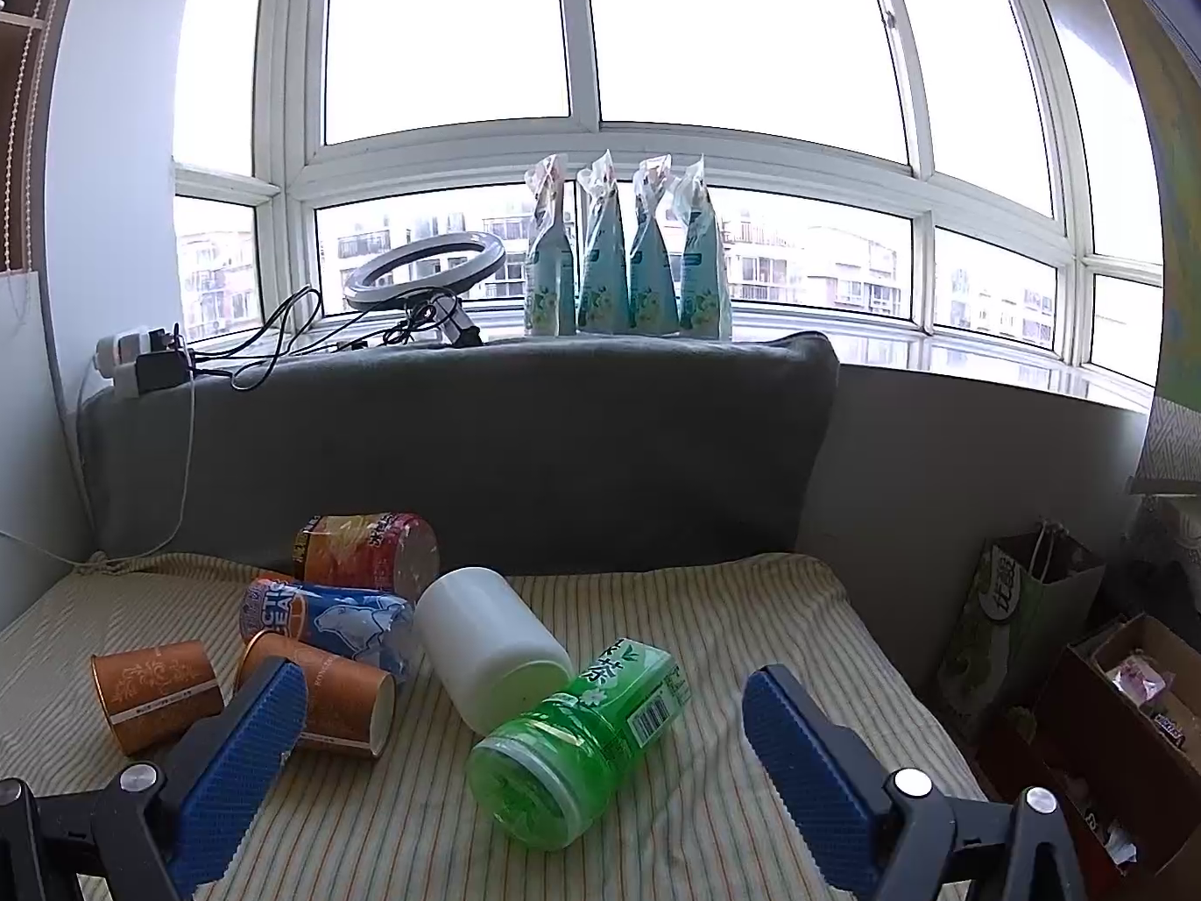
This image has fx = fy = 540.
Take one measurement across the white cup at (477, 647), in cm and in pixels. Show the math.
Real size: about 6.5 cm
Edge pixels: (436, 673), (532, 613)
Size in the image = sqrt((532 - 436)^2 + (673 - 613)^2) = 113 px
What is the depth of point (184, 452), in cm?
47.7
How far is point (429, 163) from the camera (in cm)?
99.0
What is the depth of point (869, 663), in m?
0.303
